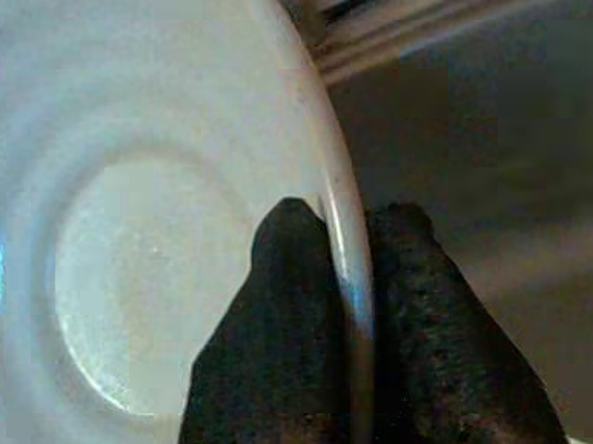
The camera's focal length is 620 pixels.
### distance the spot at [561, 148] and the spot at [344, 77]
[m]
0.138 meters

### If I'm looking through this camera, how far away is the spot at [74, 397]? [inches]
5.9 inches

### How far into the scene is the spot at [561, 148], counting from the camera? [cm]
36.7 centimeters

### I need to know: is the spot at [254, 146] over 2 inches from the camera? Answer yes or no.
yes

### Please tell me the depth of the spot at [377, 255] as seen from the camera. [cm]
7.9 centimeters

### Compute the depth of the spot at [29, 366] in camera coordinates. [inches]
6.1 inches

